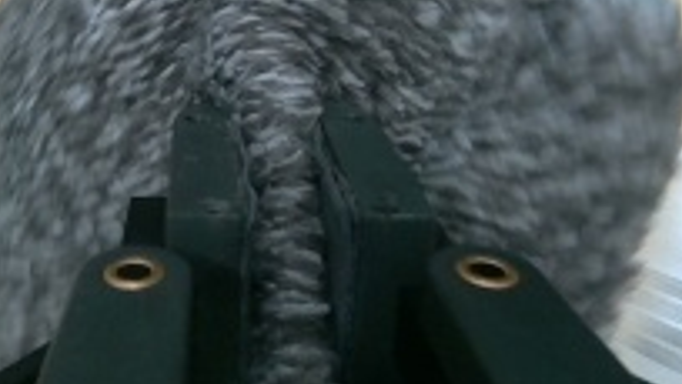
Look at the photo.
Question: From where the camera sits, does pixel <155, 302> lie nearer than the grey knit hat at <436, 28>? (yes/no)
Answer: yes

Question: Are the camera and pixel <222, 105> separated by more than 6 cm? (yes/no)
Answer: yes

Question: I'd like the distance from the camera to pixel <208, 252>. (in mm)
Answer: approximately 77 mm

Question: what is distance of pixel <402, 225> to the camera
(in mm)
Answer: approximately 79 mm

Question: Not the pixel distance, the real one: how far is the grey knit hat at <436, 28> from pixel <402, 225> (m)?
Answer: approximately 0.046 m

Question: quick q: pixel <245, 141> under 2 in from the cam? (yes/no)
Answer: no

